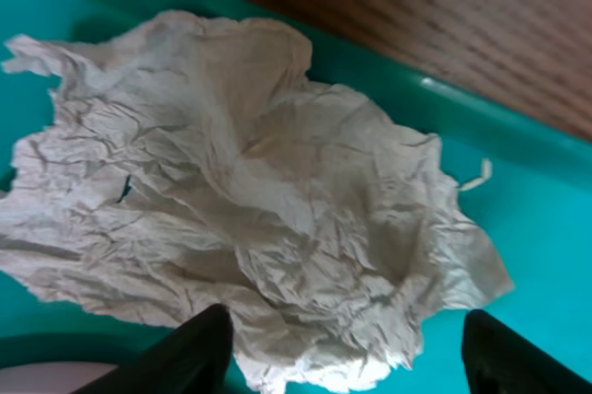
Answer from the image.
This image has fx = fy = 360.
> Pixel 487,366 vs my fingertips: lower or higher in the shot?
Lower.
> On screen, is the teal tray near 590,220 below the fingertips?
No.
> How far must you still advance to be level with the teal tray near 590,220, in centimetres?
Approximately 2.9 centimetres.
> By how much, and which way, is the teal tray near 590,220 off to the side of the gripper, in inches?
Right: 3.1 inches.
